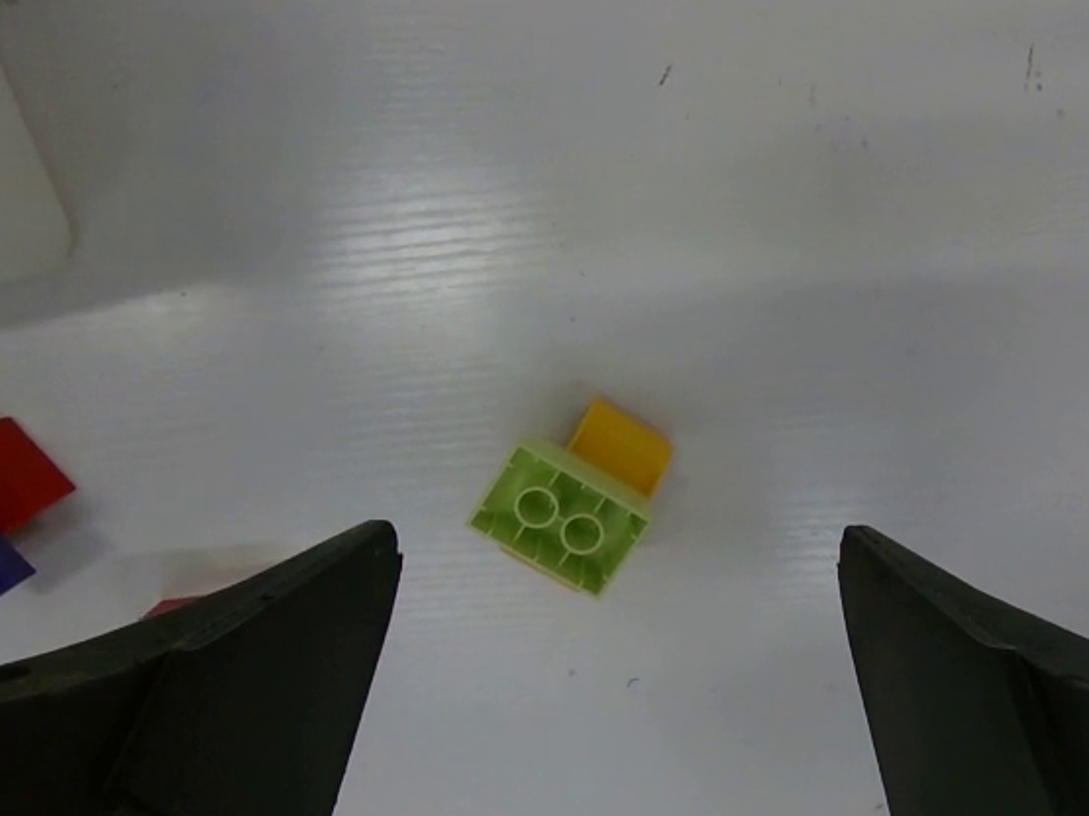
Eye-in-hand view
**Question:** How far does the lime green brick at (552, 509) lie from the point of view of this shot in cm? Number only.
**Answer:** 23

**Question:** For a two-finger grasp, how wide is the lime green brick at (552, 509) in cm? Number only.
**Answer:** 4

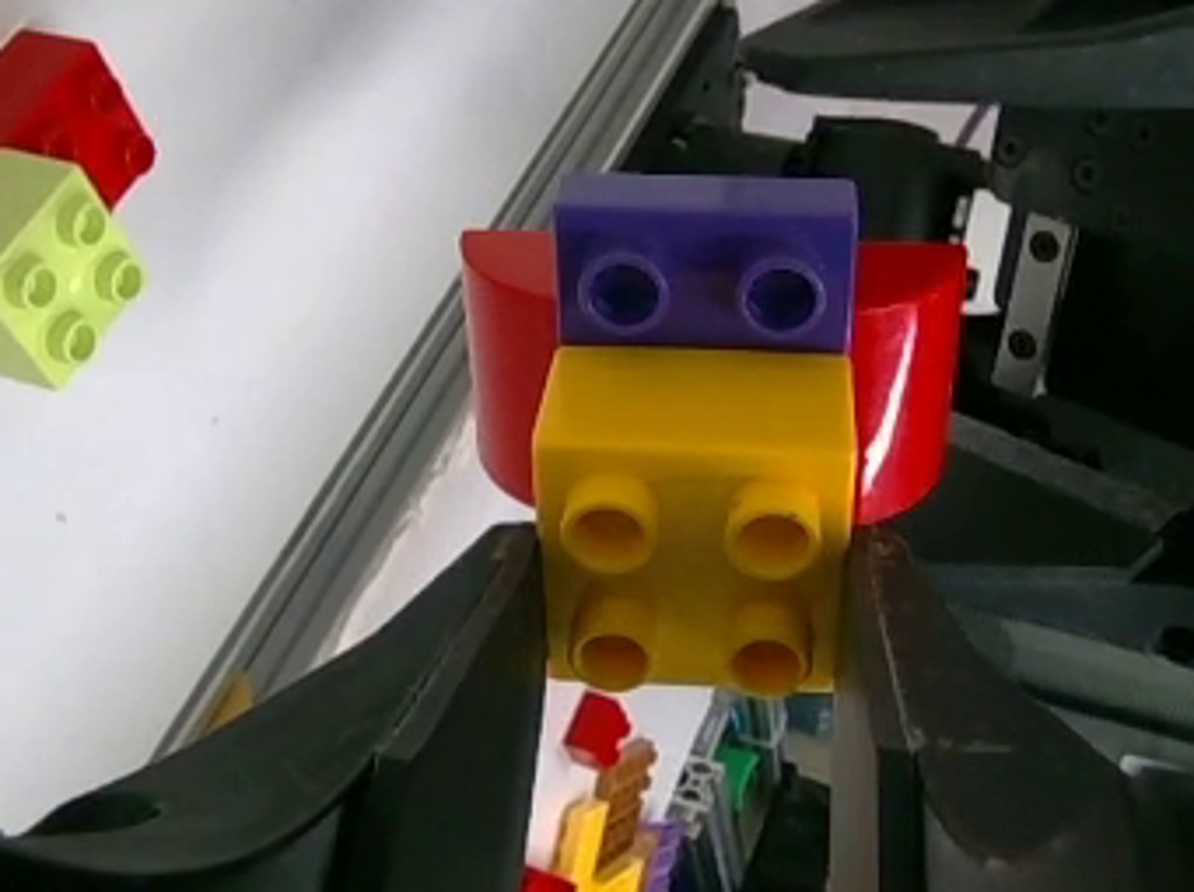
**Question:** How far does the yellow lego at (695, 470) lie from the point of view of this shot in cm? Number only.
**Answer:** 13

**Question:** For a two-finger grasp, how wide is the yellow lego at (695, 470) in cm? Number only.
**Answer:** 3

